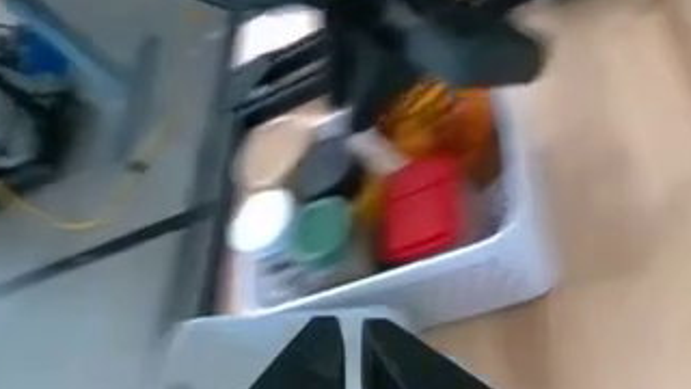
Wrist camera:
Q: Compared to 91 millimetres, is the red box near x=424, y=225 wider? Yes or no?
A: No
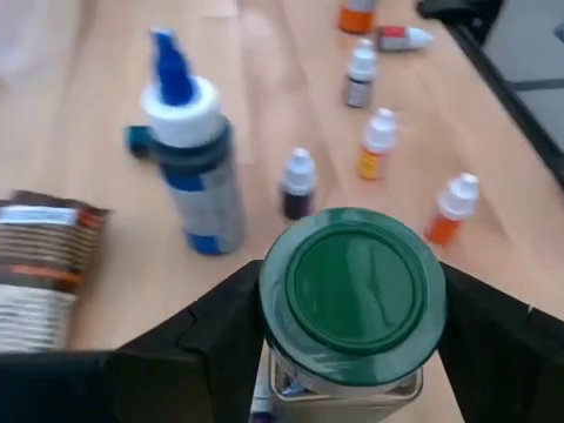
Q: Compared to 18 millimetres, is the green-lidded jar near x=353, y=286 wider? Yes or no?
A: Yes
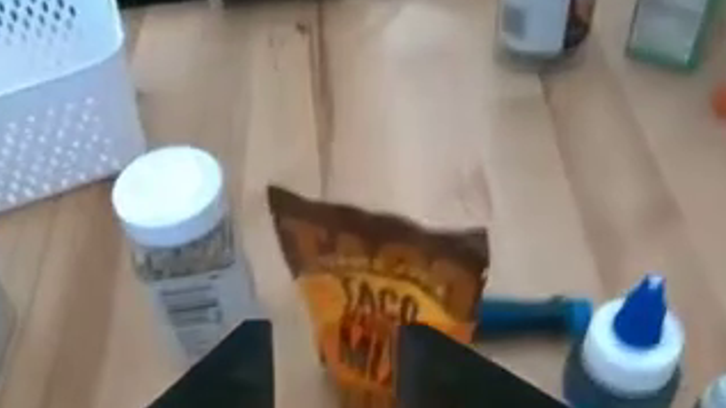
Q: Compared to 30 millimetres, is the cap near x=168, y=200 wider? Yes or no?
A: Yes
